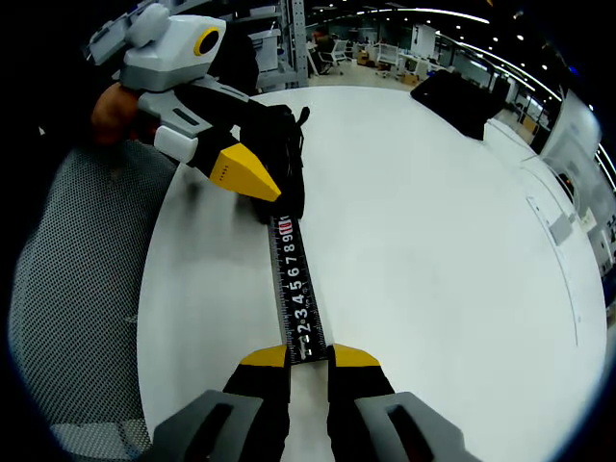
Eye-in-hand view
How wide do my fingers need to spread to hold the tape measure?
2.2 centimeters
